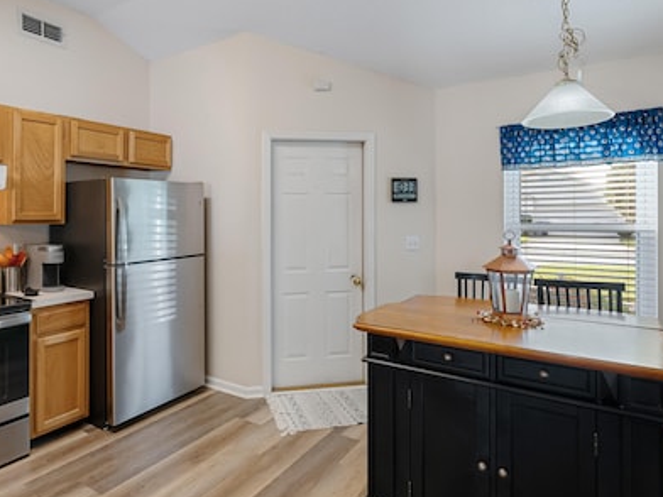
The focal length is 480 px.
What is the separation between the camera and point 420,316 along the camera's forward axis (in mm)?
2390

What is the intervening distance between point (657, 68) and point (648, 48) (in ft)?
0.61

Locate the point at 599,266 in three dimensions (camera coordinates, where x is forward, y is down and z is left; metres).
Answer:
(3.83, 0.12, -1.95)

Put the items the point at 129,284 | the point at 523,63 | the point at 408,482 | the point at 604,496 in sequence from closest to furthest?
the point at 604,496
the point at 408,482
the point at 129,284
the point at 523,63

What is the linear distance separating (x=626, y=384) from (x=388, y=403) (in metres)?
0.90

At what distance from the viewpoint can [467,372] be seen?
2074 mm

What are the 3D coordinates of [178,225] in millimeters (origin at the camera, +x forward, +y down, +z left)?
(3474, -172, 1141)

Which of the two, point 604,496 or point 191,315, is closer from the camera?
point 604,496

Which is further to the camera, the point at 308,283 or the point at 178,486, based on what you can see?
the point at 308,283

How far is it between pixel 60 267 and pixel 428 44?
3.06 meters

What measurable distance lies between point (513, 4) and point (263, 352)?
2.92m

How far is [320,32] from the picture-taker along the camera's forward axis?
3.47 meters

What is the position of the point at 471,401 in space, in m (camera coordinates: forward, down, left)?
(2.07, 0.61, -0.55)

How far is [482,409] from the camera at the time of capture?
6.72 ft

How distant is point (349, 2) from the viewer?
307 cm

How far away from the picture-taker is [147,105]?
13.4 ft

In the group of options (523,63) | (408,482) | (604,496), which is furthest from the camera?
(523,63)

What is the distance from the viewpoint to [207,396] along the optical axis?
12.3ft

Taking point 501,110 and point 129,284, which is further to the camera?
point 501,110

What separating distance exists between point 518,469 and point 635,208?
2487 mm

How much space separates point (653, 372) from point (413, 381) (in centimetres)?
85

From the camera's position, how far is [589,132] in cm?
368

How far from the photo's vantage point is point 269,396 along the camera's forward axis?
149 inches
